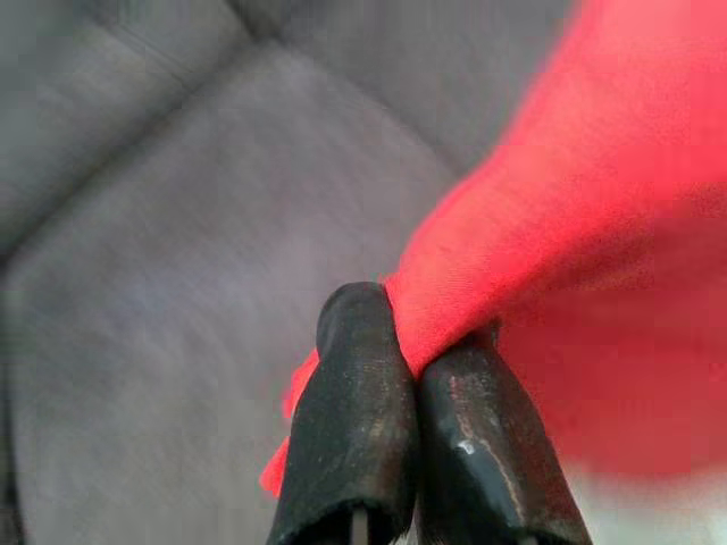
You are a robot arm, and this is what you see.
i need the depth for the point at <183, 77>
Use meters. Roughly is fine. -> About 0.55 m
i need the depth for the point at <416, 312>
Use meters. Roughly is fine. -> About 0.07 m
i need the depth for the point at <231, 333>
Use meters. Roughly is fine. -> About 0.36 m
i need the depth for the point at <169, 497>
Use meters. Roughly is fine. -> About 0.33 m
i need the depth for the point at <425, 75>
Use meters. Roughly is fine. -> About 0.42 m
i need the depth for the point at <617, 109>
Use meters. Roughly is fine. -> About 0.06 m
